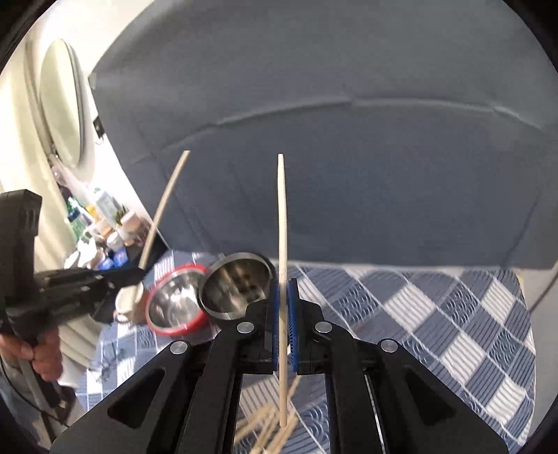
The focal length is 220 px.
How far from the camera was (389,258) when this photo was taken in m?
0.373

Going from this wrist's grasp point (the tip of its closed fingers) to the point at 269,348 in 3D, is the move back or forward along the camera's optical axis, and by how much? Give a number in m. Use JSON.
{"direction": "back", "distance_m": 0.057}

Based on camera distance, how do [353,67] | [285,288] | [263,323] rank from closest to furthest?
1. [263,323]
2. [285,288]
3. [353,67]

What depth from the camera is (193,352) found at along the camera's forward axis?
67 mm

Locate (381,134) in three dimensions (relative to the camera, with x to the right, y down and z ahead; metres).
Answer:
(0.134, -0.127, 0.237)

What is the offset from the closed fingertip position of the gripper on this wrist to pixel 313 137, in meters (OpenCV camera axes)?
(0.047, -0.168, 0.144)

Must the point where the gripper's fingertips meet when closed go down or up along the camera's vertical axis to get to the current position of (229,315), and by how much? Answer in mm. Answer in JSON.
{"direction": "down", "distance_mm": 56}

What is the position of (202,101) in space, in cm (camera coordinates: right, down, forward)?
(-12.1, -20.9, 28.2)

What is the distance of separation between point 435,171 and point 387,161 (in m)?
0.076

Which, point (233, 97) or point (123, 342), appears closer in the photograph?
point (233, 97)

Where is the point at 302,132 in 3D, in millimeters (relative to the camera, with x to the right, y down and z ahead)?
(34, -138, 274)

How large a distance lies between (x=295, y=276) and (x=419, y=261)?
25.9cm

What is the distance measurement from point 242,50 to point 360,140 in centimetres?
20.7

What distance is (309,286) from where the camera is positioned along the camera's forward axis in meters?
0.416

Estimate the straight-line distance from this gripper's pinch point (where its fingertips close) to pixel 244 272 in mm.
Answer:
187

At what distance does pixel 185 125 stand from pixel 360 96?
287 mm

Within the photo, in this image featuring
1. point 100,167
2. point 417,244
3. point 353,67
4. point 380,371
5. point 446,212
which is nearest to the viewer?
point 380,371

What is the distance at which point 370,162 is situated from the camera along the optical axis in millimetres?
268

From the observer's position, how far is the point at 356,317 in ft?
1.106

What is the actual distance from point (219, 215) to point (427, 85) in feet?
1.459

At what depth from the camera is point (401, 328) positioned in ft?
0.962

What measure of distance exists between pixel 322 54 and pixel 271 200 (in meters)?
0.253

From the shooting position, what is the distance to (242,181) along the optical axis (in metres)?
0.367

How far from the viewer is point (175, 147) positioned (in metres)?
0.360

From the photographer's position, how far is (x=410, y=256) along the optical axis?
352 millimetres

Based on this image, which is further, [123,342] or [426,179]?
[123,342]

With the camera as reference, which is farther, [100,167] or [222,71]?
[100,167]
